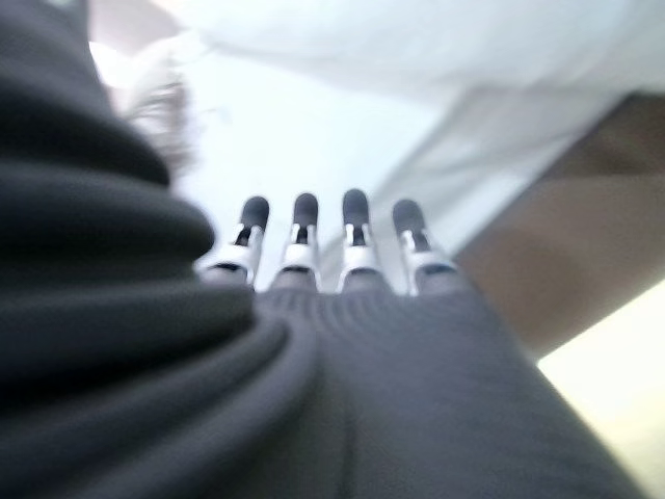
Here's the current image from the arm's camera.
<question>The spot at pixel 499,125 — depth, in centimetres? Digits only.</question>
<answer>23.1</answer>
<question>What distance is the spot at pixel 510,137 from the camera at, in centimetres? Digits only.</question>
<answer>23.2</answer>
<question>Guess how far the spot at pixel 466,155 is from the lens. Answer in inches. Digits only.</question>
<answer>10.1</answer>
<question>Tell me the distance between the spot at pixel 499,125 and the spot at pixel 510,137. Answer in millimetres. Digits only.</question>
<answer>13</answer>
